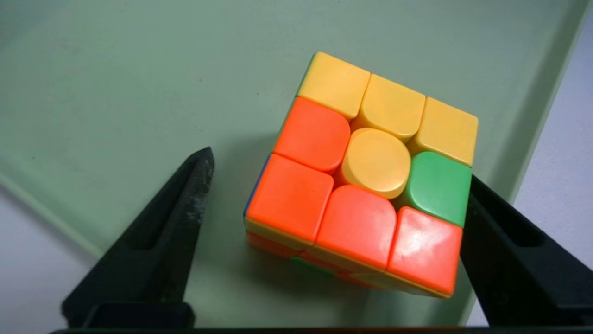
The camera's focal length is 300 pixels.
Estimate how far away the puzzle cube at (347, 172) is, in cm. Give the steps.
True size ≈ 5.4 cm
Endpoints: (275, 144), (464, 218)
Size in pixels = √((464 − 275)² + (218 − 144)²) = 203 px
Depth = focal length × true size / size in pixels = 300 × 5.4 / 203 = 8.0 cm
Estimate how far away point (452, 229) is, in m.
0.077
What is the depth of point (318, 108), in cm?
8.3
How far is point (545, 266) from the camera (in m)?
0.071
